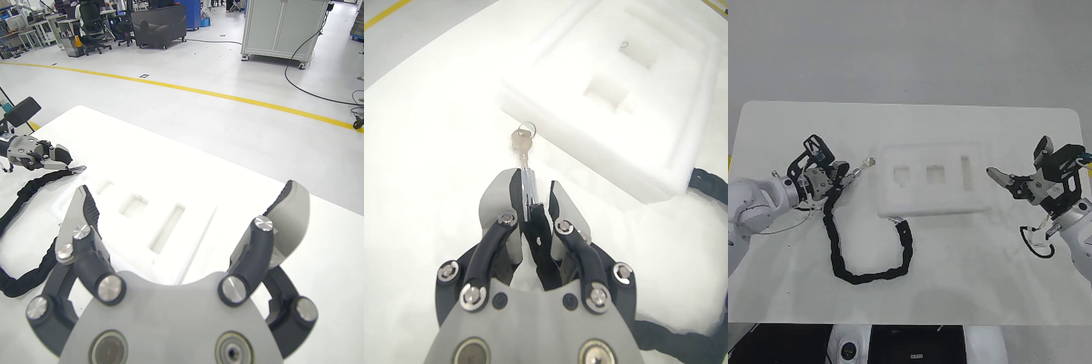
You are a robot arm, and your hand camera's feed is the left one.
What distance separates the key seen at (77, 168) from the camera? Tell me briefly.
About 43.5 centimetres.
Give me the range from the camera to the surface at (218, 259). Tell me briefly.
29.3 centimetres from the camera.
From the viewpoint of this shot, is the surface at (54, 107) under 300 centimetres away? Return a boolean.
True
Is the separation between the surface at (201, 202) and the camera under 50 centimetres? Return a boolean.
True
